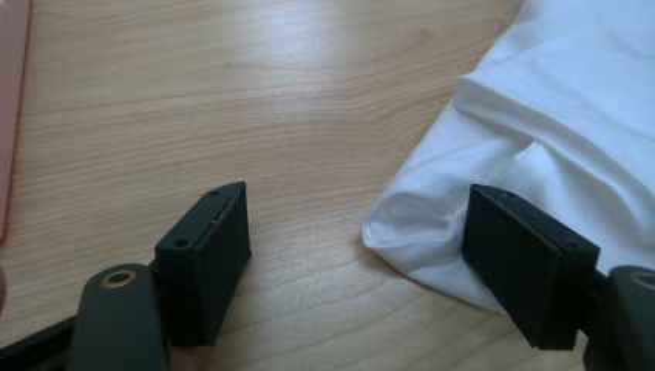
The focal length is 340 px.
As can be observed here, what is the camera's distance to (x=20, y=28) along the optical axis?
0.15m

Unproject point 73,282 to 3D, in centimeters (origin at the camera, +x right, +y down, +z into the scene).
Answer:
(-7.7, 2.9, 10.1)

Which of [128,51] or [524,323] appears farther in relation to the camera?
[128,51]

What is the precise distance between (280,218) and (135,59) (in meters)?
0.10

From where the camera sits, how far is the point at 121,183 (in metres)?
0.12

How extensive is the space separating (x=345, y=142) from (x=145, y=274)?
86mm

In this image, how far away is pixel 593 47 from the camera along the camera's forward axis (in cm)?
16.2

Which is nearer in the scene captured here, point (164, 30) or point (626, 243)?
point (626, 243)

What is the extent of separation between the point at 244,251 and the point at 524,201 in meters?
0.08

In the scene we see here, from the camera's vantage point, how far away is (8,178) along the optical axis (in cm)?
11.5

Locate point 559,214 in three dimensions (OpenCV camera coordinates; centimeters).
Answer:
(7.0, 0.9, 10.1)

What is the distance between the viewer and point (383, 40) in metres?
0.16

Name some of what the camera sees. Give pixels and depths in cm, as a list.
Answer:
- cloth (570,116): 12.4 cm

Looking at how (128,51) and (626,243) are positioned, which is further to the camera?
(128,51)

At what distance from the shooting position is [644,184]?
101mm

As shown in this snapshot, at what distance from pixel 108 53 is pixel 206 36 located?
0.142ft

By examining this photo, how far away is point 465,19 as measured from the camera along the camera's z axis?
0.569 ft

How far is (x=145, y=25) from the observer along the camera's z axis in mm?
161
